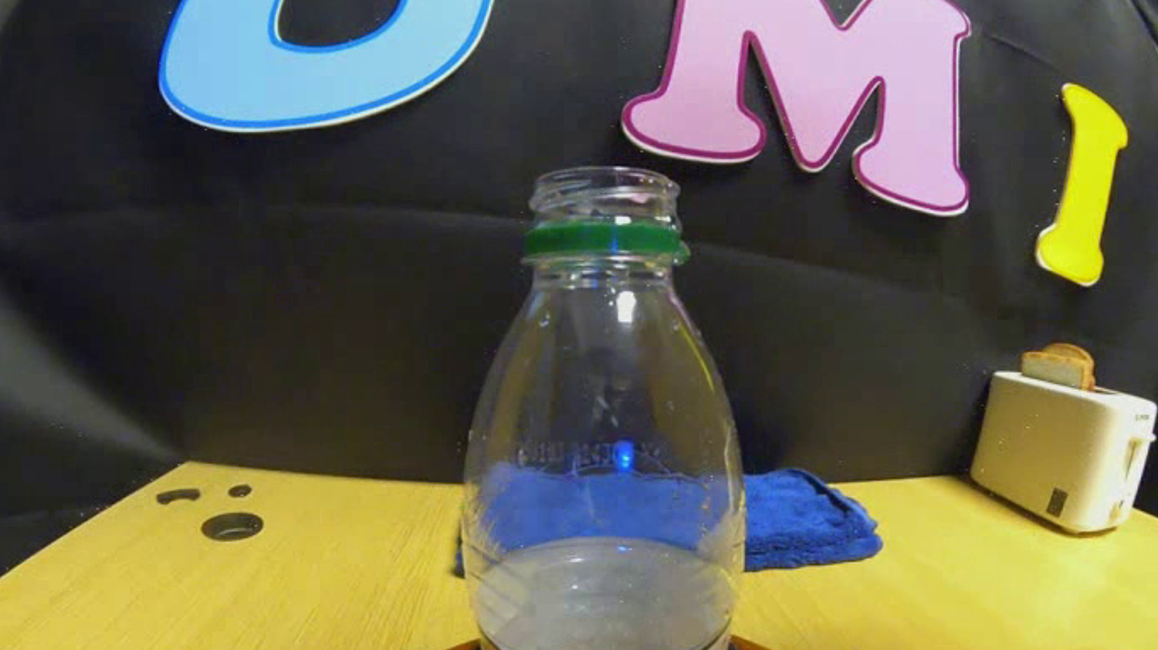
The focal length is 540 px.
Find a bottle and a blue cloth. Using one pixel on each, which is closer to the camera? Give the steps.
Bottle: at (601, 466), depth ≈ 9.2 cm
Blue cloth: at (813, 528), depth ≈ 39.0 cm
Depths: 9.2 < 39.0
Closer to the camera: bottle
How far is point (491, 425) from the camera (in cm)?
10.1
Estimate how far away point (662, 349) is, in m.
0.097
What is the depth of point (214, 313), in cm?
34.8
